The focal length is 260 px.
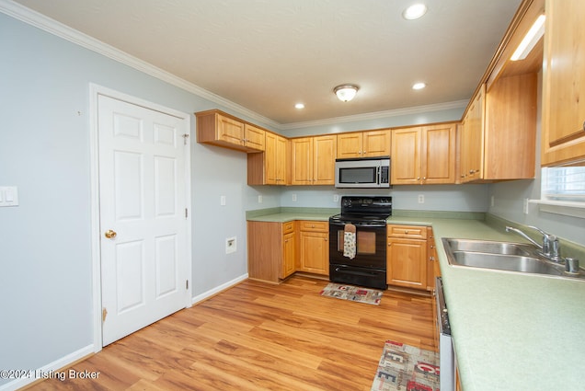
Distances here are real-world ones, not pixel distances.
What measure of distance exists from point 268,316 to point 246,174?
198 cm

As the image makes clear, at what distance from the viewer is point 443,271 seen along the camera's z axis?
4.36 feet

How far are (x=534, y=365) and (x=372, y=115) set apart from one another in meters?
3.74

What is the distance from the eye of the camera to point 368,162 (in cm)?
364

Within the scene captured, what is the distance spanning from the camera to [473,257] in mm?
1788

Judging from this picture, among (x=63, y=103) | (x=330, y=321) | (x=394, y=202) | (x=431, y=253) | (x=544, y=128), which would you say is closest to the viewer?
(x=544, y=128)

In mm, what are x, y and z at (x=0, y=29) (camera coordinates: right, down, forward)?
(-1803, -1022, 1604)

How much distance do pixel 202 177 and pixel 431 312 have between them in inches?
115

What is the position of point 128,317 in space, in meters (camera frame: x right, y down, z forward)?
(-1.46, 1.09, 2.31)

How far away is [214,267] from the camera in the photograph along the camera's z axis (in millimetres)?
3238

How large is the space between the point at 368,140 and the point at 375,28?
193 centimetres

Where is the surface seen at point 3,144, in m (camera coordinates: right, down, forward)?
(-1.80, -0.32, 1.62)

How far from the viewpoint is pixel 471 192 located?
344 centimetres

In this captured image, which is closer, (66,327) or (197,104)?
(66,327)

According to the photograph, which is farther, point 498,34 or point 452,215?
point 452,215

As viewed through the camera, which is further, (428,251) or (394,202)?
(394,202)

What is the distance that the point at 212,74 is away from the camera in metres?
2.61

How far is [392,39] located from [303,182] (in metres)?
2.44

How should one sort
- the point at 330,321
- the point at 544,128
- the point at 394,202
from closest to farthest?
the point at 544,128, the point at 330,321, the point at 394,202

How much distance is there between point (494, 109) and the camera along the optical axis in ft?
6.24

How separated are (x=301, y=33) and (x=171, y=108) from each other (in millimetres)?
1528

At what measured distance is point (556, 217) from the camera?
1603mm

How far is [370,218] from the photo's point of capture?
355 cm
